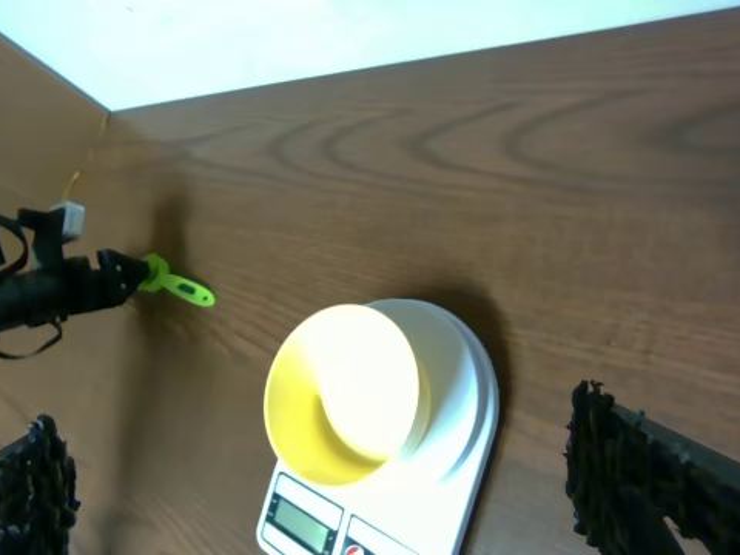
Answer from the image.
As seen in the frame, should the small pale yellow-green bowl at (x=347, y=390) be carried up or down to reach the scale at (x=398, y=514)?
Answer:
Down.
From the camera's perspective, does the hand sit right or left of the scale at (x=398, y=514)?
Answer:
Left.
The small pale yellow-green bowl at (x=347, y=390) fixed: must the gripper move left to align with it? (Y/N)
Answer:
N.
Is 0.37m of forward travel enough to carry the fingertips beyond the point where they line up with the small pale yellow-green bowl at (x=347, y=390)? (Y/N)
Answer:
Y.
